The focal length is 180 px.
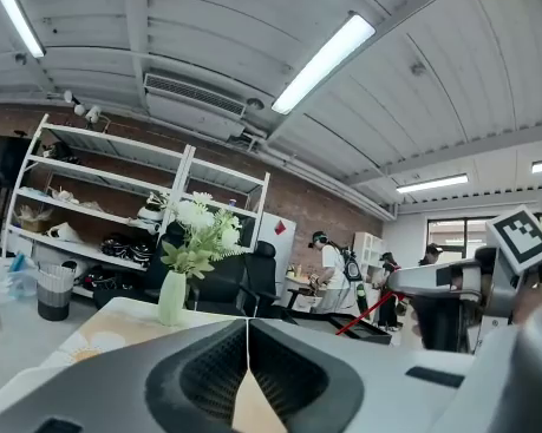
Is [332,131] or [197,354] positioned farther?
[332,131]

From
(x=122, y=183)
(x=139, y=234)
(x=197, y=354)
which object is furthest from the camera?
(x=139, y=234)

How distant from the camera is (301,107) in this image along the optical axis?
192.4cm

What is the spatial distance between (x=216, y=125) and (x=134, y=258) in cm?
196.2

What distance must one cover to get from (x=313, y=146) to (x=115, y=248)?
3110 mm

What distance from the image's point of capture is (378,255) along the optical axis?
4.044 metres

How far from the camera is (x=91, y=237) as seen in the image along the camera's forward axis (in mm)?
1572

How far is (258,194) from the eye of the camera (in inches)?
110.40

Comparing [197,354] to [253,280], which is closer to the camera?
[197,354]

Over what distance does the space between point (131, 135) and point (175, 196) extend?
147.0 cm

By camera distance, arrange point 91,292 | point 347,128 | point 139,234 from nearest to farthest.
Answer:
point 91,292 → point 139,234 → point 347,128

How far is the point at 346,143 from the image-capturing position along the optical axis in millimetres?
2615

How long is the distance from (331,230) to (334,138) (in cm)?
175.4

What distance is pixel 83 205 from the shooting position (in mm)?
1253

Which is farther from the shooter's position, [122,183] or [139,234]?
[139,234]

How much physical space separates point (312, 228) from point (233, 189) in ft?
5.349

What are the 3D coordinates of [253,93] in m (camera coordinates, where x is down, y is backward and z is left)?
(-1.548, -2.022, 0.182)

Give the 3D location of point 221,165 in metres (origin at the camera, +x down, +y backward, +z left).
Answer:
(-0.791, -2.626, 0.744)

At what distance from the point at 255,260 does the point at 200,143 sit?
1940mm

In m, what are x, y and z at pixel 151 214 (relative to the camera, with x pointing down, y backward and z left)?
(-0.045, -1.611, 1.236)

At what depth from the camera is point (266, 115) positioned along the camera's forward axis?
238.4 centimetres

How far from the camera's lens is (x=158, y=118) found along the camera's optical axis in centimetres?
210.6

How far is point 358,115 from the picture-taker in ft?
6.730
